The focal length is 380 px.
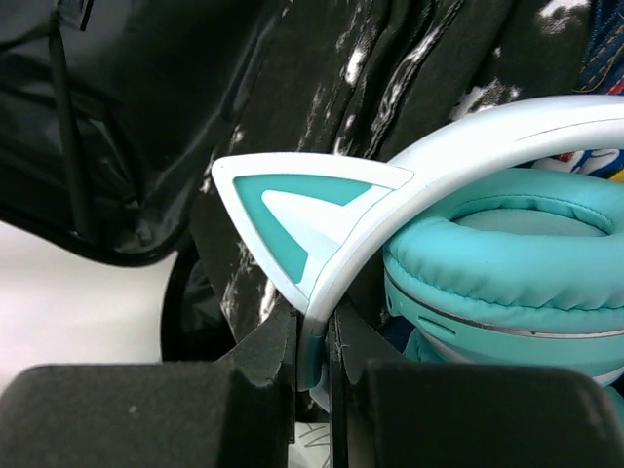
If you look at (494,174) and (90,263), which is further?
(90,263)

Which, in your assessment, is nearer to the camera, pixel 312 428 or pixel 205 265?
pixel 312 428

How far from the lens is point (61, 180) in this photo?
1.383 feet

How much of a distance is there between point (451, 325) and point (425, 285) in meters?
0.012

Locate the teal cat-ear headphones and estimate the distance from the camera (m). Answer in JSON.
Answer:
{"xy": [508, 263], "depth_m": 0.089}

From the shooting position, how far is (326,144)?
19.0 centimetres

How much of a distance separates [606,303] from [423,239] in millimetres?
44

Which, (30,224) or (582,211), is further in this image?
(30,224)

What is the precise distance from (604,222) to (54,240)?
458 millimetres

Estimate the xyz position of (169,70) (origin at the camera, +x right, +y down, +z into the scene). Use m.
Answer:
(-0.166, -0.187, 0.428)

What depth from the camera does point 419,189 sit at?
0.320ft

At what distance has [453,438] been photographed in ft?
0.098

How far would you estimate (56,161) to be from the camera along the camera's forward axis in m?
0.417

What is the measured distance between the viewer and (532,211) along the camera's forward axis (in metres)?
0.103

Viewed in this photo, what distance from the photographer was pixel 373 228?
0.338 feet

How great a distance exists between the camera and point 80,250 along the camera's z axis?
40.6 cm

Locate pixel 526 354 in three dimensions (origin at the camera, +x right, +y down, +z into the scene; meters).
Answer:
(0.053, 0.030, 0.095)

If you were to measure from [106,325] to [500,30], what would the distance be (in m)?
0.429
